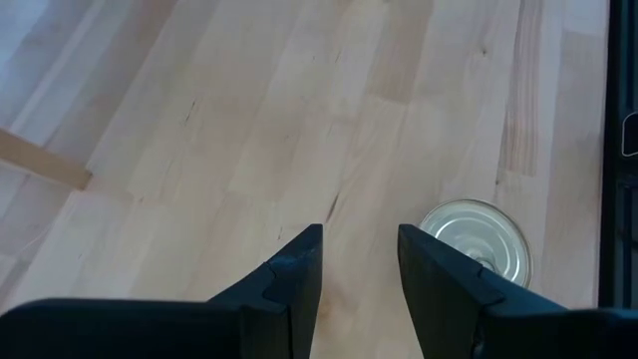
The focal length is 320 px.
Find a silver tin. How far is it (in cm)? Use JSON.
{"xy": [466, 222], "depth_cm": 24.0}
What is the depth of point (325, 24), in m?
0.350
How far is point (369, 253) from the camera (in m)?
0.274
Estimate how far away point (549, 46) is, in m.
0.339
